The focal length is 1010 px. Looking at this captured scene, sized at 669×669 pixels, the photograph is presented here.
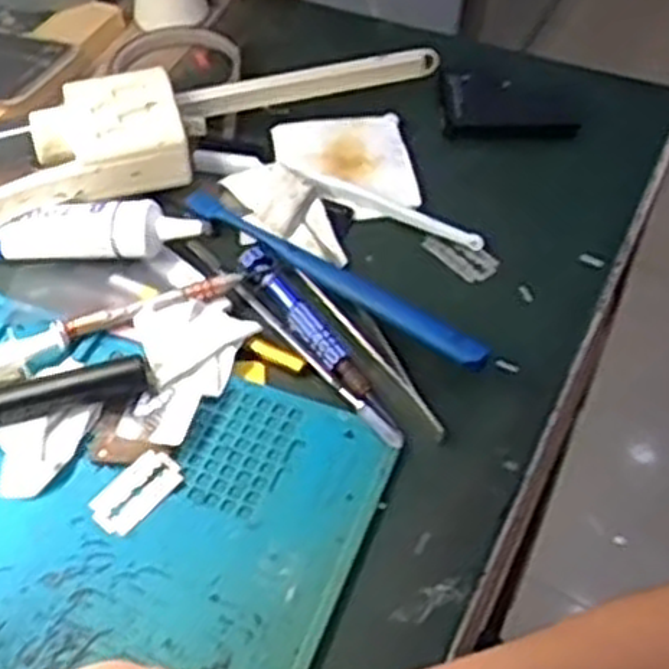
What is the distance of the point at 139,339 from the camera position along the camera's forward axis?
19.37 inches

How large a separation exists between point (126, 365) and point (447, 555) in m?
0.16

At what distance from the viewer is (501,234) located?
55.4 cm

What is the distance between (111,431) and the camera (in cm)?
46.0

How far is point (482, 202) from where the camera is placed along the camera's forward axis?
1.881ft

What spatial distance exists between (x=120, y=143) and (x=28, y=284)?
91mm

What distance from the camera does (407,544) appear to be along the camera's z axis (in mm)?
432

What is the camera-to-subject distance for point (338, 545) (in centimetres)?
42.4

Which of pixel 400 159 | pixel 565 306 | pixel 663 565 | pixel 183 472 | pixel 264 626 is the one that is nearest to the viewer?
pixel 264 626

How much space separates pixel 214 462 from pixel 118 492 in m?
0.04

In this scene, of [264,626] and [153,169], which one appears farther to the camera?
[153,169]

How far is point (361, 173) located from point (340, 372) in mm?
153

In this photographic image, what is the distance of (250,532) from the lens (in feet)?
1.41

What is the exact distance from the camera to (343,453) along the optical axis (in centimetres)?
45.8

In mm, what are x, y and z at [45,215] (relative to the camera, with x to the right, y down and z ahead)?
(-156, -64, 533)

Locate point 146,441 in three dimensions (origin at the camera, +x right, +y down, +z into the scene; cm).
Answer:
(-8.6, 4.9, 45.3)

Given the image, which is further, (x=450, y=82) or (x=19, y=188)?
(x=450, y=82)

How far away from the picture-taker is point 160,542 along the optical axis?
1.396 feet

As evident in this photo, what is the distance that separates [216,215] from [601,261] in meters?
0.20

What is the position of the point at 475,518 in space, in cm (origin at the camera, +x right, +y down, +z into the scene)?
(5.9, 7.8, 43.6)

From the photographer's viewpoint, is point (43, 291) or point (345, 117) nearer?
point (43, 291)

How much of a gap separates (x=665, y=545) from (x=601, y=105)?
889mm

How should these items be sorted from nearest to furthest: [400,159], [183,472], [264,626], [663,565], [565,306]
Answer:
[264,626] < [183,472] < [565,306] < [400,159] < [663,565]
